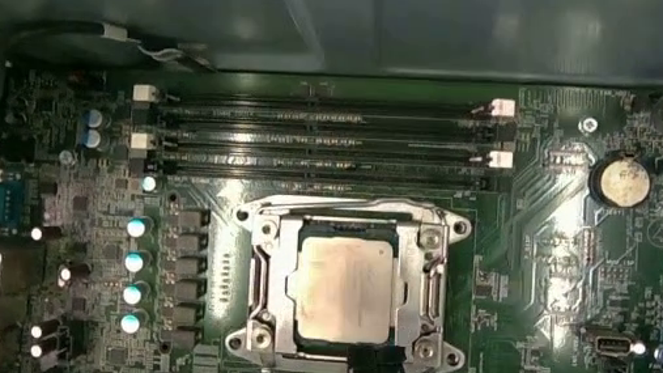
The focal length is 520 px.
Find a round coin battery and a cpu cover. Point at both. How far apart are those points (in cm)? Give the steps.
Round coin battery: pixel (620, 181), depth: about 21.2 cm
Cpu cover: pixel (430, 274), depth: about 21.6 cm
Offset in the image plane: about 8.7 cm
Depth offset = 21.6 - 21.2 = 0.4 cm
Distance = sqrt(offset in the image plane^2 + depth offset^2) = sqrt(8.7^2 + 0.4^2) = 8.7 cm
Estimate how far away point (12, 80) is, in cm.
23.5
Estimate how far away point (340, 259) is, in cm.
21.6
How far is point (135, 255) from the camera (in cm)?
22.0
